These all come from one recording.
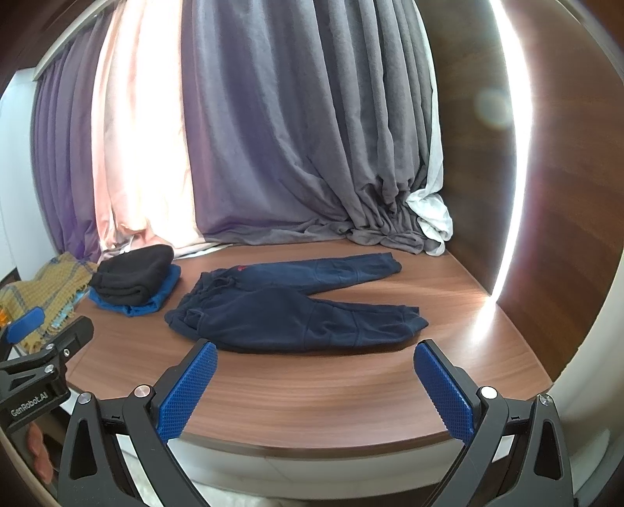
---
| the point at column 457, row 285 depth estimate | 17.6 in |
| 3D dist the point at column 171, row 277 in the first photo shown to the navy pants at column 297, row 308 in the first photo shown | 14.3 in |
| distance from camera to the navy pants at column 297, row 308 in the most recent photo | 15.7 in |
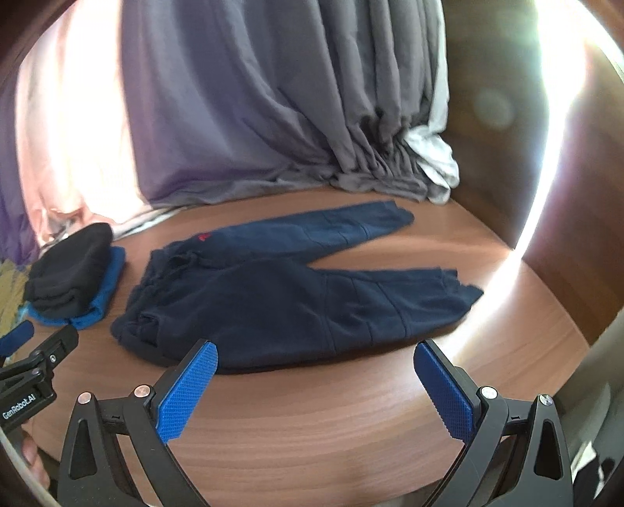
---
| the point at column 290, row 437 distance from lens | 6.4 in |
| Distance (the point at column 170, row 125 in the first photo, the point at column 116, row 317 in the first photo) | 21.0 in |
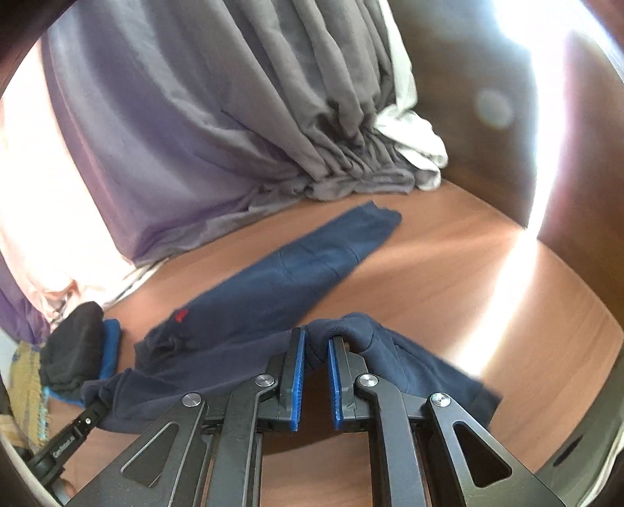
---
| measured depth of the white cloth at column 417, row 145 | 15.5 in |
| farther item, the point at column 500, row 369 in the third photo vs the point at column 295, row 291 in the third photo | The point at column 295, row 291 in the third photo |
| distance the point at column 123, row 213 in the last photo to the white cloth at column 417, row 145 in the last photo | 23.3 in |
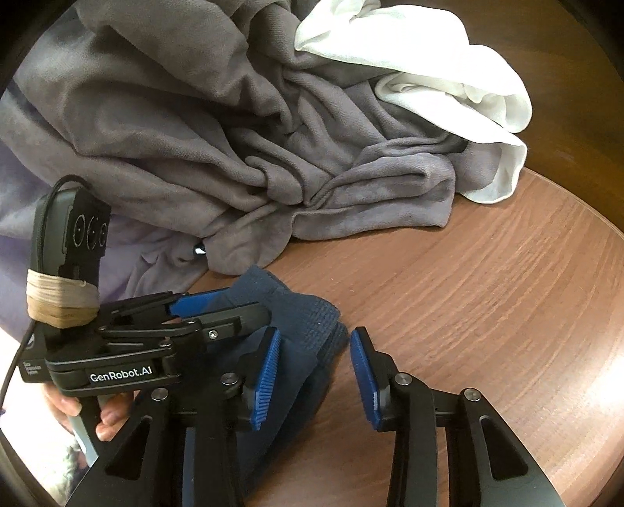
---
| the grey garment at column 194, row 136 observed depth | 4.8 in |
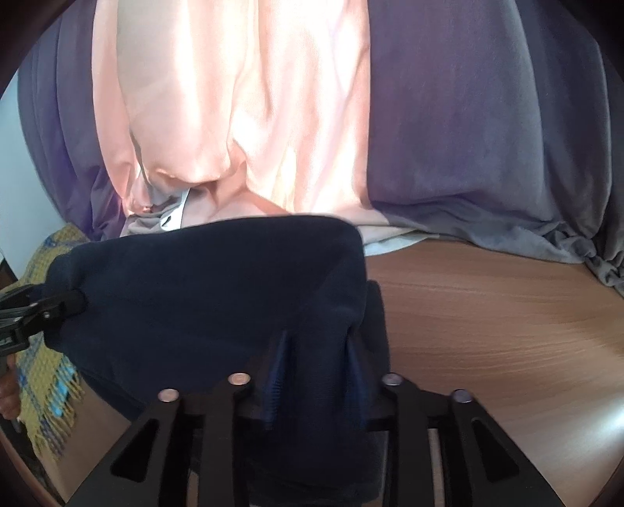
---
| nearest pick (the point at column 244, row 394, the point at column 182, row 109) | The point at column 244, row 394 |
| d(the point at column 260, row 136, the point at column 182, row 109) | 4.5 in |
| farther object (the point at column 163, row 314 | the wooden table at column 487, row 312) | The wooden table at column 487, row 312 |
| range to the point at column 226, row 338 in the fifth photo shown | 5.1 in |
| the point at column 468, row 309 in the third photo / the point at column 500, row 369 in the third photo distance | 3.4 in |
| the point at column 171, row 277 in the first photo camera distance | 21.1 in |
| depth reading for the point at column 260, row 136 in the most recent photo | 10.0 in |
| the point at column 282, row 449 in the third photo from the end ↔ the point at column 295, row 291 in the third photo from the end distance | 7.6 in |
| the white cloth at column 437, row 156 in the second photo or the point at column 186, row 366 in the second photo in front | The point at column 186, row 366 in the second photo |
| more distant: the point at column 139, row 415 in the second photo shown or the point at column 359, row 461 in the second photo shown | The point at column 359, row 461 in the second photo shown |
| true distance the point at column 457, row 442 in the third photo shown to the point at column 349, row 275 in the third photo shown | 11.3 in |
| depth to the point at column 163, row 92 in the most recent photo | 7.4 in |
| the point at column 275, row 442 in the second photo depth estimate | 6.3 in |
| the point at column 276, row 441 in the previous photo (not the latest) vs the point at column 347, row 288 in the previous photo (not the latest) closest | The point at column 276, row 441 in the previous photo (not the latest) |
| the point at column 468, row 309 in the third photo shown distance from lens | 9.5 in |
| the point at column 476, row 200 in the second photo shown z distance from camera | 16.1 in |
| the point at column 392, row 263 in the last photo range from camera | 13.2 in |
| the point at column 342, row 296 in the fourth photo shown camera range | 5.9 in |
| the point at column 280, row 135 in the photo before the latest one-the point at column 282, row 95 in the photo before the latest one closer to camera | The point at column 282, row 95 in the photo before the latest one |
